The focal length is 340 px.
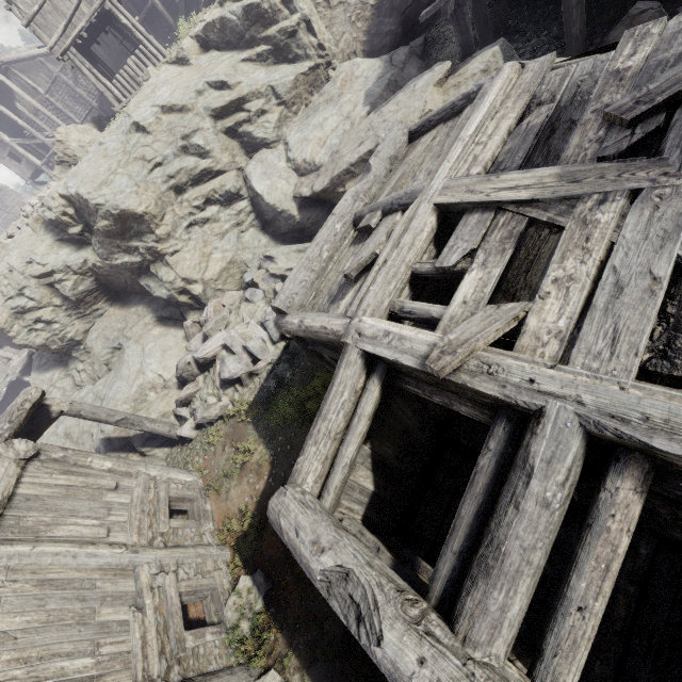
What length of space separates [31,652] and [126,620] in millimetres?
1302

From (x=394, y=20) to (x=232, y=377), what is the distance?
51.8 ft

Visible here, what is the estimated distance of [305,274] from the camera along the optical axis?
5.89m

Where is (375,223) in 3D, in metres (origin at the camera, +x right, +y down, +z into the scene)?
(0.55, -1.88, 5.46)

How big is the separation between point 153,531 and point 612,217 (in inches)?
368

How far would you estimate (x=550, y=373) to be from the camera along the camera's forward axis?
2568 millimetres

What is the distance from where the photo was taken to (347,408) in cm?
396

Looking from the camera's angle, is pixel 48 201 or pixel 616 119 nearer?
pixel 616 119

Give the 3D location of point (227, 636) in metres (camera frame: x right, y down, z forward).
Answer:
(-2.14, 5.58, 6.44)

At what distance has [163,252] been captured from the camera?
11.9 m

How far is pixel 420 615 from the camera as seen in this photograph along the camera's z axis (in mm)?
2520

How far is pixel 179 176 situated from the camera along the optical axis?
11664 mm

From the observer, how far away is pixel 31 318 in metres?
14.1

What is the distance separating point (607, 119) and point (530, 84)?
69.1 inches

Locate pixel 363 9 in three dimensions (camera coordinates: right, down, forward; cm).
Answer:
(91, -1313, 1349)

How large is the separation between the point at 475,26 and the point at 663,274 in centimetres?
1213

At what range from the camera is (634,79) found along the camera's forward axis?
362cm

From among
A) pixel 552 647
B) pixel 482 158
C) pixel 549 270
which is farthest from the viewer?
pixel 482 158

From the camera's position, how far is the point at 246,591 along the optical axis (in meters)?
6.98

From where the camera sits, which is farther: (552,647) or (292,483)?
(292,483)

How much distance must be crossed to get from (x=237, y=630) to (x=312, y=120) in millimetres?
14511

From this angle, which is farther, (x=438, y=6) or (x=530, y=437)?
(x=438, y=6)

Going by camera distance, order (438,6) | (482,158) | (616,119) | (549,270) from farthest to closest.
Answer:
(438,6) → (482,158) → (616,119) → (549,270)
